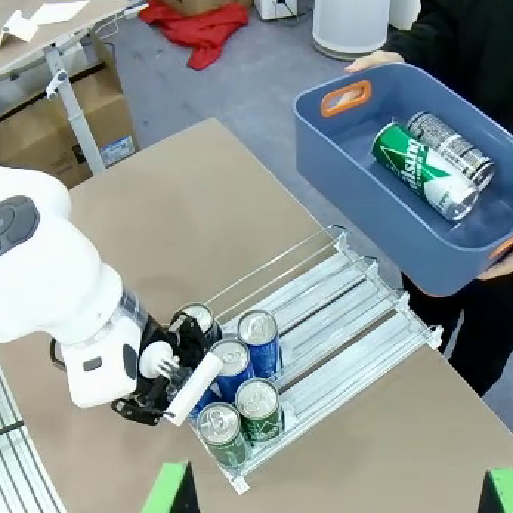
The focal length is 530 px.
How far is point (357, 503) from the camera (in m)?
0.700
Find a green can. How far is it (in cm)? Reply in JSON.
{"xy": [416, 163], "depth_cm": 57.6}
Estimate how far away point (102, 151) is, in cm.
195.8
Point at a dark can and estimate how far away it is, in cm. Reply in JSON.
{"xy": [259, 398], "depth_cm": 61.8}
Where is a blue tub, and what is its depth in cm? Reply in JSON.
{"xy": [442, 255], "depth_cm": 50.7}
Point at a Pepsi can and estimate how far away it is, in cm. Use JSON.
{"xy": [235, 358], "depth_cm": 64.0}
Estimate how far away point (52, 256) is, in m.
0.381
